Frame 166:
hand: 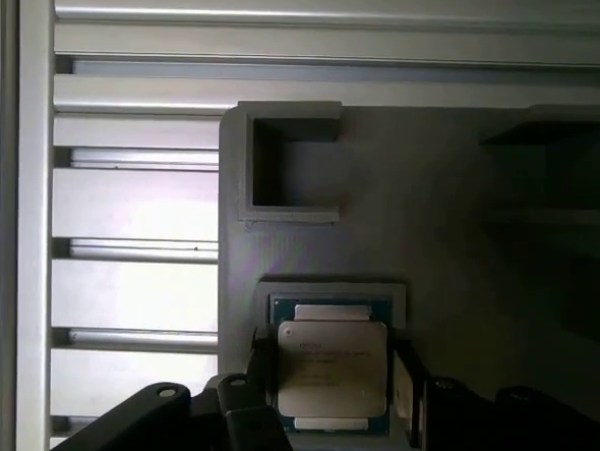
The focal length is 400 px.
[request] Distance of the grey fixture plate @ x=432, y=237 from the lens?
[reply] 16.4 centimetres.
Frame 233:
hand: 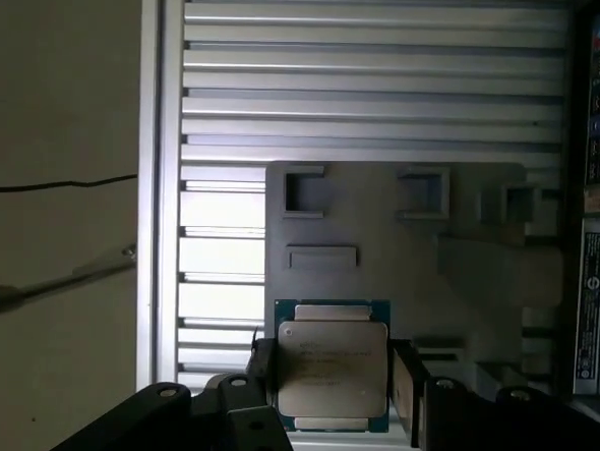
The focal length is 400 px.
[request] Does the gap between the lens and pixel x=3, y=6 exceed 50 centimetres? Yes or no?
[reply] Yes.
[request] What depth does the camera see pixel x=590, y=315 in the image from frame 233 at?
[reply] 31.8 centimetres.
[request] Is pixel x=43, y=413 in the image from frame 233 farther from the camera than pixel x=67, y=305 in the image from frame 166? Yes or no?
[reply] Yes.
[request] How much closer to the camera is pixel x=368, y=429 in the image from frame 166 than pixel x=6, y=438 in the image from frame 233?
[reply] 106.0 centimetres.
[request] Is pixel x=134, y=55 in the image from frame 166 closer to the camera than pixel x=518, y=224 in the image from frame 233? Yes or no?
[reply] Yes.
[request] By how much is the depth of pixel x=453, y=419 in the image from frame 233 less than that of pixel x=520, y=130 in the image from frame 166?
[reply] 4.4 centimetres.
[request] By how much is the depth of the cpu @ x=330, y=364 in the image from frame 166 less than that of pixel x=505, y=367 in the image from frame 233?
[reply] 17.6 centimetres.
